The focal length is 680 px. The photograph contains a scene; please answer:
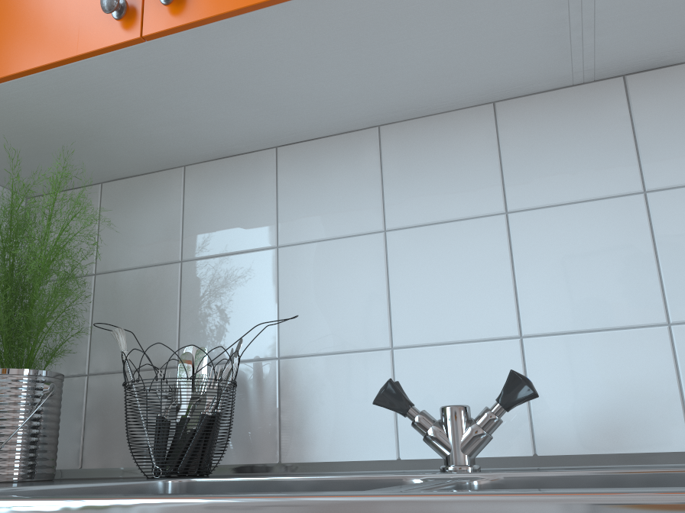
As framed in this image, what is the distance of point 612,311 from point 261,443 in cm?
55

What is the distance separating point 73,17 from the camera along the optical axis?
3.02ft

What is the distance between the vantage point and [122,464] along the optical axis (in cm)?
112

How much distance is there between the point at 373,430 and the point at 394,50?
1.77ft

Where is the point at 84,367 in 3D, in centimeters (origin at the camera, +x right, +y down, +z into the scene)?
(-46, 20, 120)

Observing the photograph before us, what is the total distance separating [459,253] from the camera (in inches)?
40.3

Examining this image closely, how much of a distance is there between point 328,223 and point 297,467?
39 centimetres

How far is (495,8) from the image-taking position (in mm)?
850

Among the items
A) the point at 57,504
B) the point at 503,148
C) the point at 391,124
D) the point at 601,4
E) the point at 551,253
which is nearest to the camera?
the point at 57,504

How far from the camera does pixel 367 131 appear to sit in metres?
1.13

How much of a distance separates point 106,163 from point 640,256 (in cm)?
90

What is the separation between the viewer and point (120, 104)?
1024 mm

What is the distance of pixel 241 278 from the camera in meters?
1.14

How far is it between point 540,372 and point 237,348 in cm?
44

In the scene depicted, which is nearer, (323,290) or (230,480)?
(230,480)

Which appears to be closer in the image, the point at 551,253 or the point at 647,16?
the point at 647,16

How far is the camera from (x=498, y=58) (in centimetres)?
96

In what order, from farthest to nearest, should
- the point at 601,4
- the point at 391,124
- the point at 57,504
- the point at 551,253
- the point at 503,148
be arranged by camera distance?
1. the point at 391,124
2. the point at 503,148
3. the point at 551,253
4. the point at 601,4
5. the point at 57,504

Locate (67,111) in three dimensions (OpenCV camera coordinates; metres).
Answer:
(-0.43, -0.23, 1.04)

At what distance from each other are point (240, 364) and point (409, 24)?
22.8 inches

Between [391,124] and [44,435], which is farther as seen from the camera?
[391,124]

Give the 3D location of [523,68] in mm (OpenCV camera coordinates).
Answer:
(259, -271, 984)

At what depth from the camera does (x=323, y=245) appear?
1.10 meters
